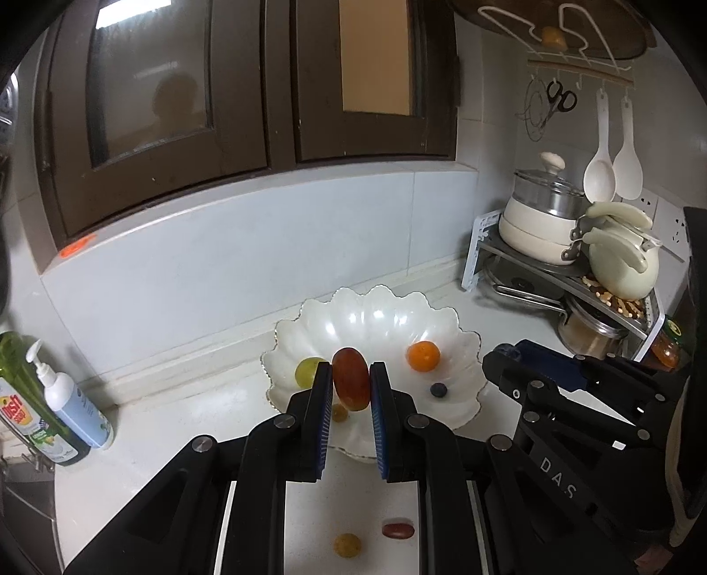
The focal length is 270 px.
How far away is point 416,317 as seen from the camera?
0.418 m

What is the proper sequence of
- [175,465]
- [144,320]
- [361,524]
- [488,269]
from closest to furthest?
[175,465] → [361,524] → [144,320] → [488,269]

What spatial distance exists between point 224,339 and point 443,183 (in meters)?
0.457

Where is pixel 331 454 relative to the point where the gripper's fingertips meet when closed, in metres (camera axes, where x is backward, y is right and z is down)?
(-0.152, -0.022, 0.147)

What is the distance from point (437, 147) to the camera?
0.476 meters

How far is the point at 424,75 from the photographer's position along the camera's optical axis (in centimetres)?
37.6

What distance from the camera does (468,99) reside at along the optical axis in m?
0.408

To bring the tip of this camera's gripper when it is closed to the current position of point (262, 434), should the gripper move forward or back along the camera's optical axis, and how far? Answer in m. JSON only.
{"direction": "back", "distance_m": 0.059}

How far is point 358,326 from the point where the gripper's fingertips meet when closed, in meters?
0.302

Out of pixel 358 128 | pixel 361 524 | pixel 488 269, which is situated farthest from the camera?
pixel 488 269

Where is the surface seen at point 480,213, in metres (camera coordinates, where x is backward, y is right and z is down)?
(-0.545, 0.298, -0.196)

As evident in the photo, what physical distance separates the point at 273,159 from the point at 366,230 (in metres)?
0.182

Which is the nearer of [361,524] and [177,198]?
[361,524]

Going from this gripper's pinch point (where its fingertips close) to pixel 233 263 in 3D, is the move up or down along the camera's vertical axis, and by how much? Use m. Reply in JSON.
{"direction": "up", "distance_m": 0.083}

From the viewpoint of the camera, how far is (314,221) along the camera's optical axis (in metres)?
0.366

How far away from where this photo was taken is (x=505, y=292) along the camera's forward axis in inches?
16.93

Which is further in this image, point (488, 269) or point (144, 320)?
point (488, 269)

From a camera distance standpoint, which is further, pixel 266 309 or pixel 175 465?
pixel 266 309

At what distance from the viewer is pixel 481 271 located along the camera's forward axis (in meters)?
0.541

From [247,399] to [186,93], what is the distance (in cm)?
44.2

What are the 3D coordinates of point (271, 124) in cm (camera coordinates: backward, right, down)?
(-31.7, -11.2, -25.0)

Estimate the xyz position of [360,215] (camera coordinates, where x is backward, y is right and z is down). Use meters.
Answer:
(-0.398, 0.016, -0.128)

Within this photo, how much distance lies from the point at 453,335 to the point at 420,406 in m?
0.114

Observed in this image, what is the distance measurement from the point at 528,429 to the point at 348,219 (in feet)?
1.190

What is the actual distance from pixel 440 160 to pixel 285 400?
0.530 m

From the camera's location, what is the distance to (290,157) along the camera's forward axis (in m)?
0.359

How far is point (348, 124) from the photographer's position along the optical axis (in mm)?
370
